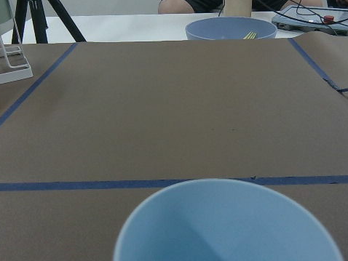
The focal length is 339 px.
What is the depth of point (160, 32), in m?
1.052
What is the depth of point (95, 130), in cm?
36.2
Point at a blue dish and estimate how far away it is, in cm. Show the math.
Position in the image: (231, 28)
Endpoints: (185, 28), (276, 28)
Size in the image = 276 - 185 = 91 px
Physical size ≈ 19.9 cm
Depth = focal length * physical size / size in the image = 339 * 19.9 / 91 = 74.1 cm
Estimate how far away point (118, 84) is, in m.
0.466
